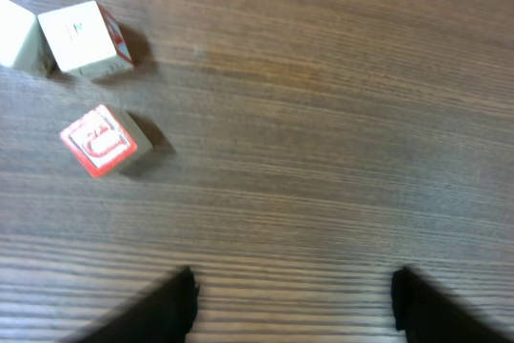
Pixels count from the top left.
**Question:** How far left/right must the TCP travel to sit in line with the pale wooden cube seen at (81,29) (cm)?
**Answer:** left: 11.5 cm

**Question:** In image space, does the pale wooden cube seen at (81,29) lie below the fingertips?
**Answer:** no

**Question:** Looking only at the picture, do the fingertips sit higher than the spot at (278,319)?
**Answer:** yes

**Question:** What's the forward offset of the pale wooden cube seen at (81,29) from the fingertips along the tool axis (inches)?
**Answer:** 4.3 in

